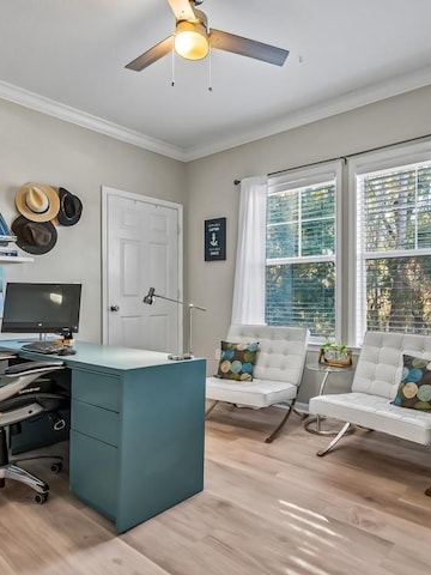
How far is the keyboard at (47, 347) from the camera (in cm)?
254.5
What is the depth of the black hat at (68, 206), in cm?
360.9
